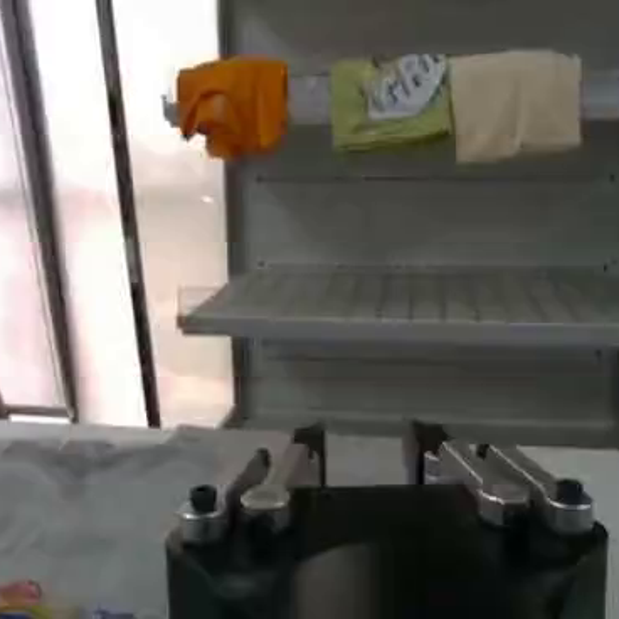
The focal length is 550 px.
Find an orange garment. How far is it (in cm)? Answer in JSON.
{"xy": [231, 91], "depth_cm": 85.7}
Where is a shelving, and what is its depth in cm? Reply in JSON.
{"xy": [555, 308], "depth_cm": 98.5}
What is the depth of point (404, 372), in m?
1.327
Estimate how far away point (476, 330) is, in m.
0.908
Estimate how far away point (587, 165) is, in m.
1.188
